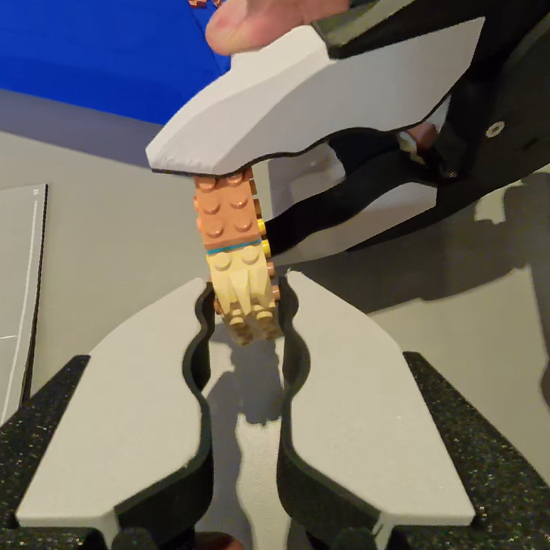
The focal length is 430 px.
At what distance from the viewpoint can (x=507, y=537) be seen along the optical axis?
59mm

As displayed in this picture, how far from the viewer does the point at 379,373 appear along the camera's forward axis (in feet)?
0.292

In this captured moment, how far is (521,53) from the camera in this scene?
0.405 ft

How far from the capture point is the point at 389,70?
0.118 metres

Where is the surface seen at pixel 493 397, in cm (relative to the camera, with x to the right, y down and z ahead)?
(9.3, 5.4, 18.7)

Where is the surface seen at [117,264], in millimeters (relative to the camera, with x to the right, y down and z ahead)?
(-83, -4, 220)

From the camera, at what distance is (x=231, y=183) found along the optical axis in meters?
0.125

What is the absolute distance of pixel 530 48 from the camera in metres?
0.123

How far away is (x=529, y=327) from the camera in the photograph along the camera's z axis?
201 millimetres

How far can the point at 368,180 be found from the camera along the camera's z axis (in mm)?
162

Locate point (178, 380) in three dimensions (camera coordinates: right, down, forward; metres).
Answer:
(-0.020, 0.022, 0.085)

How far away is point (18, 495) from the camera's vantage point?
60 mm
